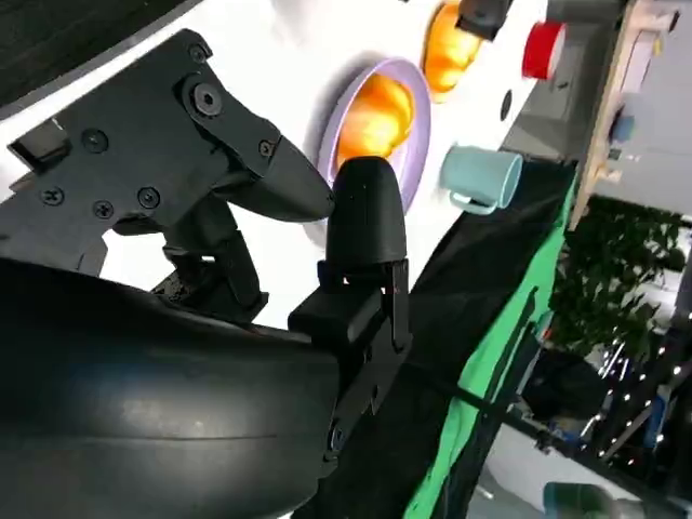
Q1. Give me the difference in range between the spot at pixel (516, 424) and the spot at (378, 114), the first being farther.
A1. 446 millimeters.

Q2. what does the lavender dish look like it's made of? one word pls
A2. Plastic

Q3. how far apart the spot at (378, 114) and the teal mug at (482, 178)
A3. 285 millimeters.

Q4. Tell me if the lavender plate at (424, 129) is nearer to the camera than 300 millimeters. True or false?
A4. False.

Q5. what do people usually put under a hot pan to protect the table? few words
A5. A trivet or heat mat

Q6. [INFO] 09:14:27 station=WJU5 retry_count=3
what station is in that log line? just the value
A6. WJU5

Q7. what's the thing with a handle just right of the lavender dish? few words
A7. A teal mug

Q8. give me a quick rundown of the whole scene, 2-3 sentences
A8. A black robot gripper reaches over a white table, with a lavender dish holding an orange, bread-like item near its fingertips. Another similar orange item, a teal mug and a red and white object are also on the table. Black and green fabric, a leafy plant and a cluttered room are in the background.

